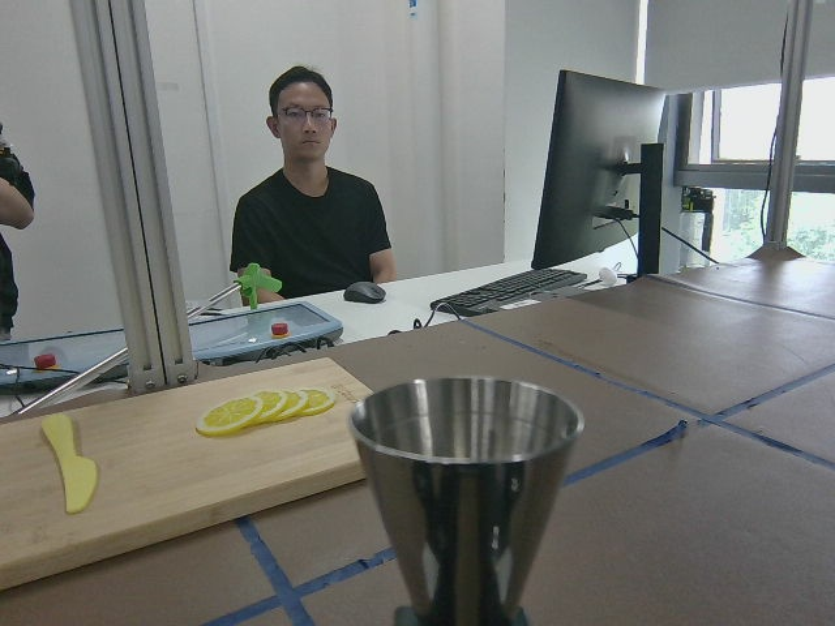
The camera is 24.7 cm above the table.
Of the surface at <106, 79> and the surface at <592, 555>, the surface at <106, 79> is higher.
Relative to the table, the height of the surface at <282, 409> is 2.7 cm.
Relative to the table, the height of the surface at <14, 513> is 1.9 cm.
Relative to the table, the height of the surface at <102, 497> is 1.9 cm.
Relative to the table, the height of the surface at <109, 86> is 31.0 cm.
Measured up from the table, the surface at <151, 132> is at 26.9 cm.
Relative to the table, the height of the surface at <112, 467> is 1.9 cm.
